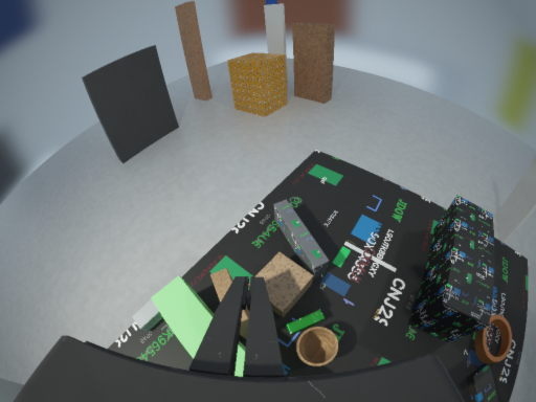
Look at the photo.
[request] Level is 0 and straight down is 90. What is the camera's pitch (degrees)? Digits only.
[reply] 47
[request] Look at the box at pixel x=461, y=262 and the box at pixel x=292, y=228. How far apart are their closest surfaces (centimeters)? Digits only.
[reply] 17.5
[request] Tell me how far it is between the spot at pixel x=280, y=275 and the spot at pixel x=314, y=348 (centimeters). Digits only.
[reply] 12.7
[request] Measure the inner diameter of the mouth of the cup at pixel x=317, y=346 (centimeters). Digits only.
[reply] 5.0
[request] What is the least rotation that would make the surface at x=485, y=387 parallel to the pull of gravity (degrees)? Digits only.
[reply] 90
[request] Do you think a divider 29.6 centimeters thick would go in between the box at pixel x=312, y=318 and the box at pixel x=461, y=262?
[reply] no
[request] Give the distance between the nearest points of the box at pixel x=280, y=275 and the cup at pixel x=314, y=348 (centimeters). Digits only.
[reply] 4.3
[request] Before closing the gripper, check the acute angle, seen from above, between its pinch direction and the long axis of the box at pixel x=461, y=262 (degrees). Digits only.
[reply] 54
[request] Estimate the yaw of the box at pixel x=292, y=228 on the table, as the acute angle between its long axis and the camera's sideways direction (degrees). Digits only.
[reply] 66
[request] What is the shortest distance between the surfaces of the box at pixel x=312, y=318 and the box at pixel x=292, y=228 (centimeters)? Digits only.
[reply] 5.9
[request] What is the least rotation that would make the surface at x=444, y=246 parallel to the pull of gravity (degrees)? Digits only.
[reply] 0
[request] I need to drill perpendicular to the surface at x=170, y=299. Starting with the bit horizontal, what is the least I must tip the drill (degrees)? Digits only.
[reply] 90
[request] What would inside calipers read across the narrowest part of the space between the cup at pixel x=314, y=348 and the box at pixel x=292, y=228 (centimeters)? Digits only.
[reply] 9.1
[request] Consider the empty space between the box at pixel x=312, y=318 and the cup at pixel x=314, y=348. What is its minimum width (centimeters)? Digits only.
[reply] 1.0
